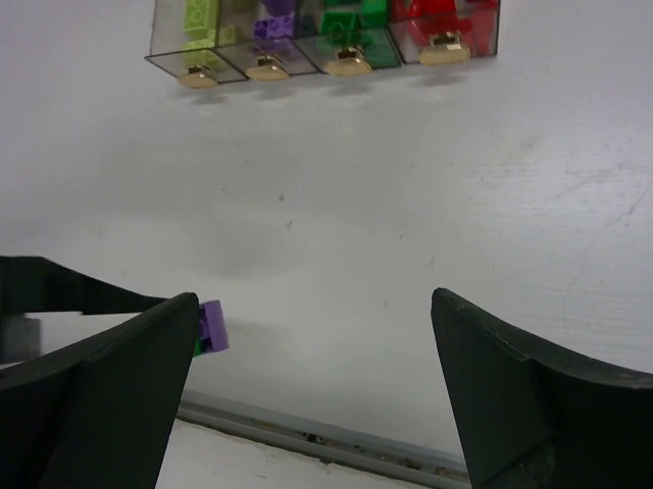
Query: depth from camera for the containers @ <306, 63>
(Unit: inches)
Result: about 14.6 inches
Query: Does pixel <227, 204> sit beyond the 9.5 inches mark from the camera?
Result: yep
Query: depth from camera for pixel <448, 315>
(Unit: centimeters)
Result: about 12.8 centimeters
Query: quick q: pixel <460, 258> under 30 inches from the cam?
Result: yep
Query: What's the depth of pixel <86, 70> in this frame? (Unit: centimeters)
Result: about 51.0 centimeters
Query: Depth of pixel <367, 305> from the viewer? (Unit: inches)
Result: about 14.2 inches
